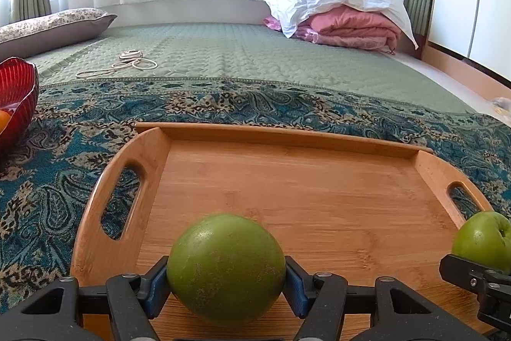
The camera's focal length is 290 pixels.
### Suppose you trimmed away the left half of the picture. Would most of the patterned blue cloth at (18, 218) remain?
no

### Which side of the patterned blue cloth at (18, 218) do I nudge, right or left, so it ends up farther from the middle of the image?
right

